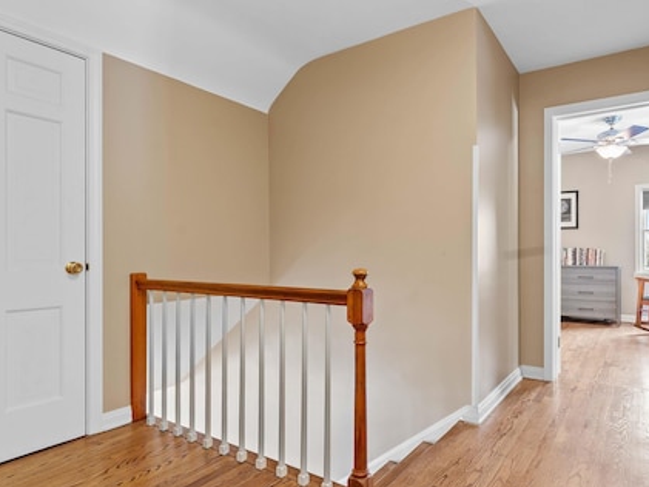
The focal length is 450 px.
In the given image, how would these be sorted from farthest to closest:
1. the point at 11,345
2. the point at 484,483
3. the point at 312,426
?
1. the point at 312,426
2. the point at 11,345
3. the point at 484,483

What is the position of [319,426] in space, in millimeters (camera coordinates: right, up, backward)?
(-22, -1413, -3432)

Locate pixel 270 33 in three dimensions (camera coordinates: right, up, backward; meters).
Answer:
(-0.33, 1.37, -3.10)

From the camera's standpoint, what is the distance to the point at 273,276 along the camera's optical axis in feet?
12.1

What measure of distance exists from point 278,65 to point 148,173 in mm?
1263

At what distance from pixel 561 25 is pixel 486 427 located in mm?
2504

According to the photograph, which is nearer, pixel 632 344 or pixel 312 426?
pixel 312 426

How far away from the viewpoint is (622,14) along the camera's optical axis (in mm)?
2542

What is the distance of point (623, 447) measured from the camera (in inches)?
79.9

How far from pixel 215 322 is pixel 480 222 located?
2098mm

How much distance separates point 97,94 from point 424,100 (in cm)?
184

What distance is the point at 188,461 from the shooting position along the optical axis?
7.14 feet

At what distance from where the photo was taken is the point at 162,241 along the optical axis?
9.74 ft

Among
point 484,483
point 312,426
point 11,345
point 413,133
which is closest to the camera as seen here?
point 484,483

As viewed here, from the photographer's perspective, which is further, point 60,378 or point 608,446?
point 60,378

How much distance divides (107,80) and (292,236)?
4.94ft

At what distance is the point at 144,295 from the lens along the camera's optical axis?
2.79m

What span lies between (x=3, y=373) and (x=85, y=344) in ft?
1.19

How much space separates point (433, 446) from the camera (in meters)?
2.24

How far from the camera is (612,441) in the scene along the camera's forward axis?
2.11 metres

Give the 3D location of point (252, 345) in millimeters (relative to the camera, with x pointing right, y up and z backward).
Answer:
(-548, -813, -3602)

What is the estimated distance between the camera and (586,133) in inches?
194

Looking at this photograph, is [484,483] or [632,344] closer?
[484,483]
